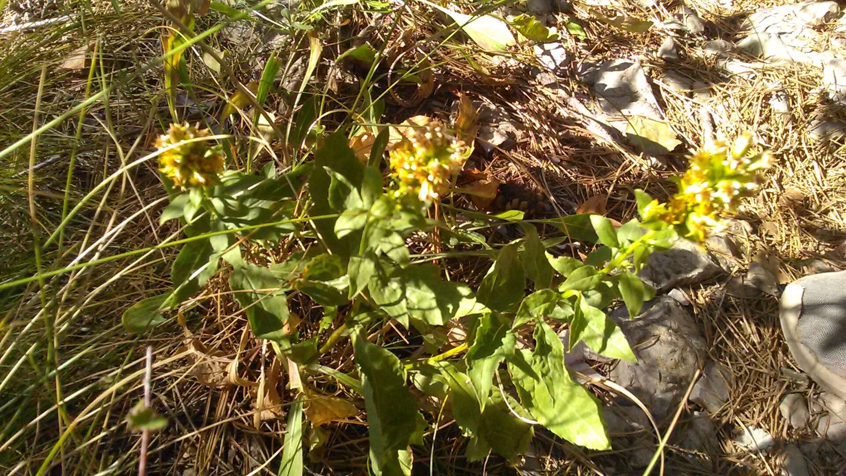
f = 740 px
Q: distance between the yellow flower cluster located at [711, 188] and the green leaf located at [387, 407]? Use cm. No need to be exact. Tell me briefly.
Around 27 centimeters.
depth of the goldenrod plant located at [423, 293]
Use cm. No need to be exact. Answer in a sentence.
It's 51 centimeters away.
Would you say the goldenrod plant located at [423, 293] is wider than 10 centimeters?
yes
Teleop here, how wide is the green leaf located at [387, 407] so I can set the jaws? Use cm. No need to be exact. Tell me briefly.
roughly 4 centimeters
